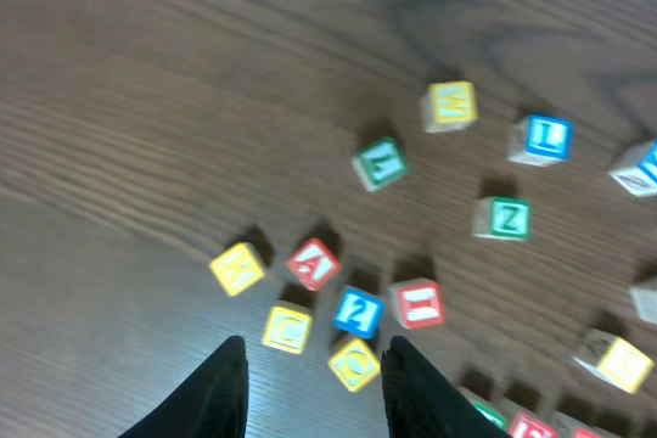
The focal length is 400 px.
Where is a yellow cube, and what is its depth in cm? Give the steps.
Pixel: (237, 267)
Edge pixels: (219, 280), (257, 255)
Size in pixels = sqrt((257 - 219)^2 + (280 - 255)^2) = 45 px
True size: about 3.4 cm
Distance from the camera = focal length * true size / size in pixels = 400 * 3.4 / 45 = 30.2 cm
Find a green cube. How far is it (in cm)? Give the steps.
Pixel: (380, 166)
Edge pixels: (359, 176), (401, 153)
Size in pixels = sqrt((401 - 359)^2 + (176 - 153)^2) = 48 px
True size: about 3.6 cm
Distance from the camera = focal length * true size / size in pixels = 400 * 3.6 / 48 = 30.0 cm
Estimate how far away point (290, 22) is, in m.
0.339
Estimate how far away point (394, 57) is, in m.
0.336
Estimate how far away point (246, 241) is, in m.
0.329
